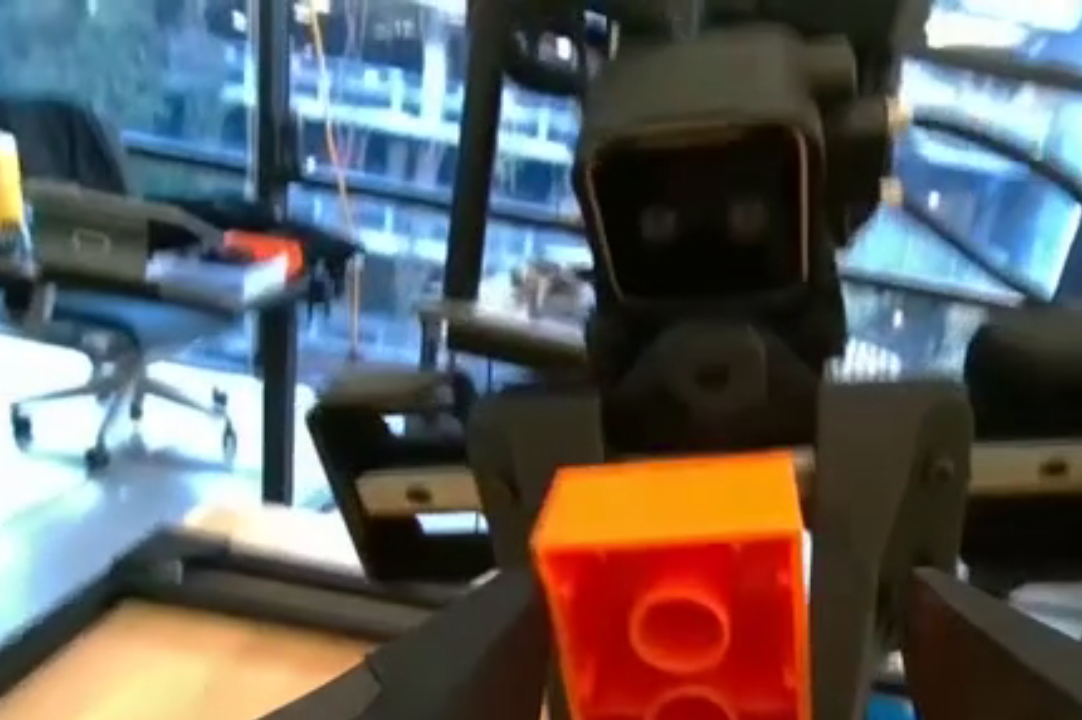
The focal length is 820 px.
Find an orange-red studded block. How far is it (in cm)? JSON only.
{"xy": [665, 537], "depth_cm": 10.3}
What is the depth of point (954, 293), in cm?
325.9
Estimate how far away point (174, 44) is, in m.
3.100
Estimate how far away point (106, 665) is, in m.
0.534
